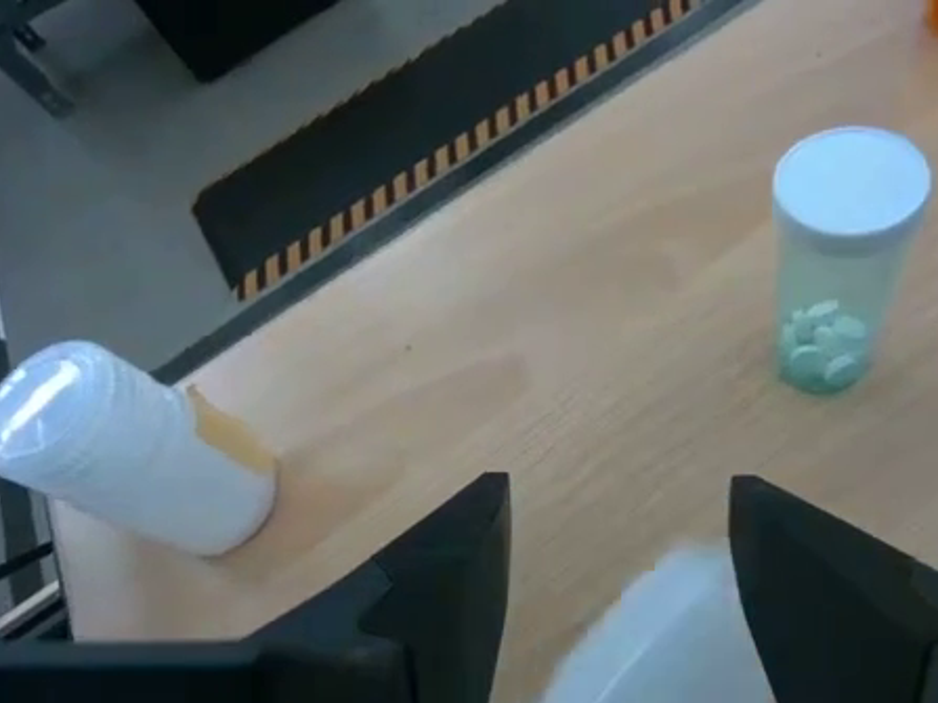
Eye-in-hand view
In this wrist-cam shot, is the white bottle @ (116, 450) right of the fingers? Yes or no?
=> No.
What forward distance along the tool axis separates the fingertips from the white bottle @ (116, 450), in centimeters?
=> About 3.0 centimeters, forward only.
